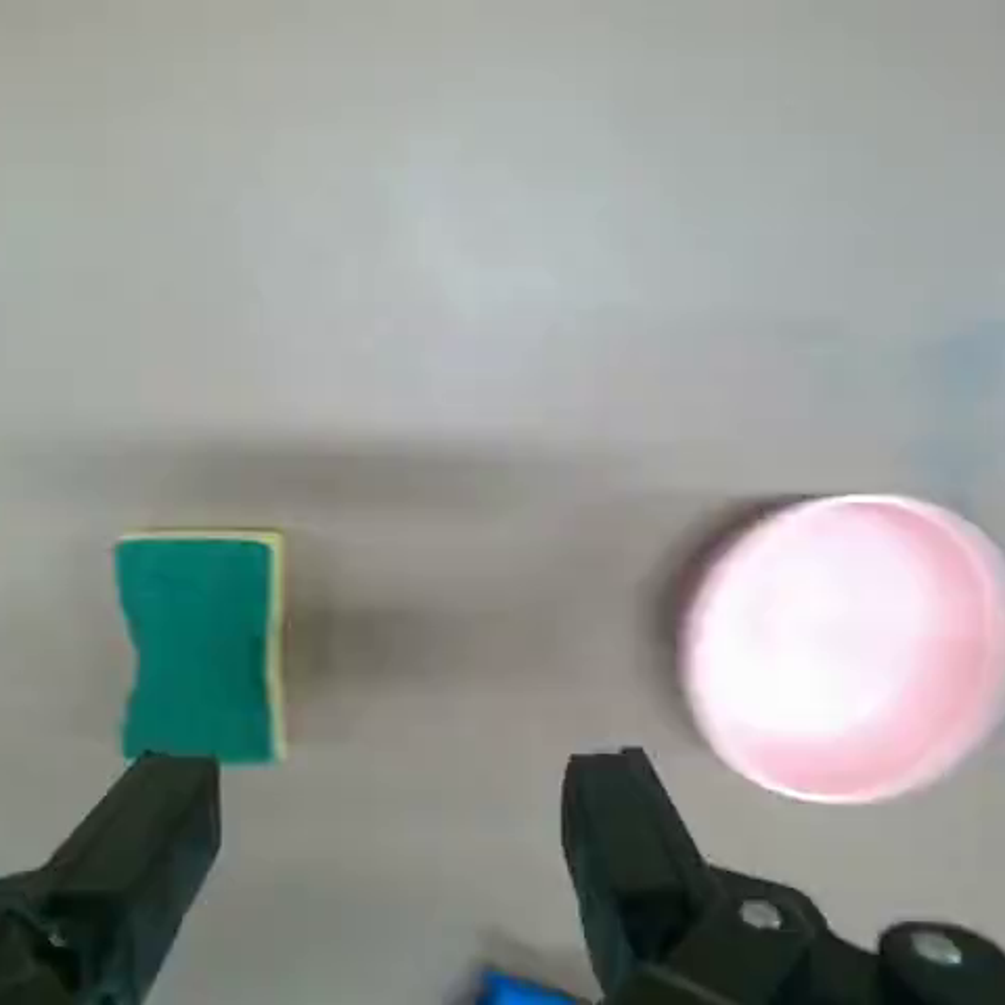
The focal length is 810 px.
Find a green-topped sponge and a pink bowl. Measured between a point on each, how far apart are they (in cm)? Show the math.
Green-topped sponge: at (204, 643), depth ~ 35.4 cm
Pink bowl: at (849, 643), depth ~ 37.5 cm
Difference across the image ~ 29.3 cm
Depth difference = 37.5 - 35.4 = 2.1 cm
Distance = sqrt(difference across the image**2 + depth difference**2) = sqrt(29.3**2 + 2.1**2) = 29.4 cm
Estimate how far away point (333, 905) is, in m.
0.41
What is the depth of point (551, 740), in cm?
39.8
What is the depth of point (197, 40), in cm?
33.3
